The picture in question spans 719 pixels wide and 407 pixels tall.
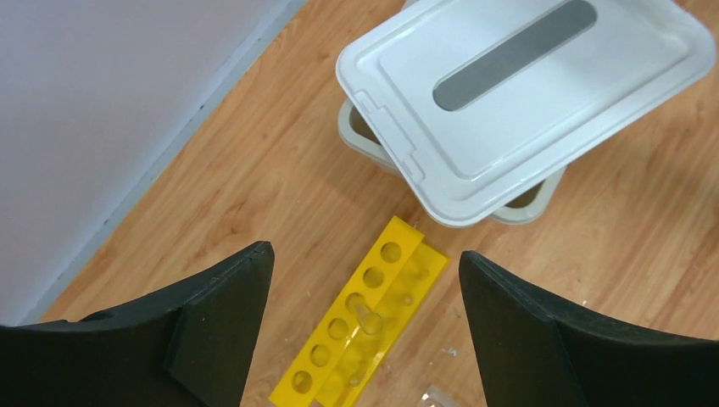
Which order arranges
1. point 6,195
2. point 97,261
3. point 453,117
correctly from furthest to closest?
point 97,261 > point 6,195 > point 453,117

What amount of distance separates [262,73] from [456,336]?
0.47 meters

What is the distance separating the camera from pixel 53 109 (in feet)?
1.34

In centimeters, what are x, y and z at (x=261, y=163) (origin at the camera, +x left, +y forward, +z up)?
(15.0, 52.7, 6.3)

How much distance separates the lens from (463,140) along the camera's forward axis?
322 millimetres

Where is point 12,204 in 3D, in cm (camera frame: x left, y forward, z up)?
(42.3, 43.3, 0.3)

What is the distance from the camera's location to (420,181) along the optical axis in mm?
322

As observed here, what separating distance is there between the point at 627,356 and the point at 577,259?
44.5cm

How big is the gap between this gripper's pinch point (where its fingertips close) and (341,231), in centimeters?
34.1

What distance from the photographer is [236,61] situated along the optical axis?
0.57 metres

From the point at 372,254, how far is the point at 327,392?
0.18 metres

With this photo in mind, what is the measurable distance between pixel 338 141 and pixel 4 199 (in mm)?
403

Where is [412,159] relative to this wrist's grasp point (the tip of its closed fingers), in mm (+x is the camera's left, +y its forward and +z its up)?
(-42, 178, 61)

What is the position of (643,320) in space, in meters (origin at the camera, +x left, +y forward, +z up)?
(-0.318, 0.415, -0.130)

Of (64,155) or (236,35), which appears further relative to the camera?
(236,35)

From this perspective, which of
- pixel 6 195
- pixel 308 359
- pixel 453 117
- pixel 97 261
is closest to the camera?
pixel 453 117

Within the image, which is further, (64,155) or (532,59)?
(64,155)

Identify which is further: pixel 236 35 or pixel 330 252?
pixel 236 35

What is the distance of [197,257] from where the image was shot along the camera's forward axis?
0.51 m

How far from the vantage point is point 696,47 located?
313 mm

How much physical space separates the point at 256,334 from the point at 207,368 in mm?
41

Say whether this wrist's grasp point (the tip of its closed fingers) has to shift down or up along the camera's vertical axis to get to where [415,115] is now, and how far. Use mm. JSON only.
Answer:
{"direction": "up", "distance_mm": 102}

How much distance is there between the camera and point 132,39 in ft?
1.42

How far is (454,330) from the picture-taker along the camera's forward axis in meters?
0.44

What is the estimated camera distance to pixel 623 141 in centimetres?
46.0

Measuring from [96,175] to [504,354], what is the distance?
0.57 m

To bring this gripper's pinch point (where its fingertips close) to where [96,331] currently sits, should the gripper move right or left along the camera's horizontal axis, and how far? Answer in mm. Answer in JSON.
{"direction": "left", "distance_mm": 41}
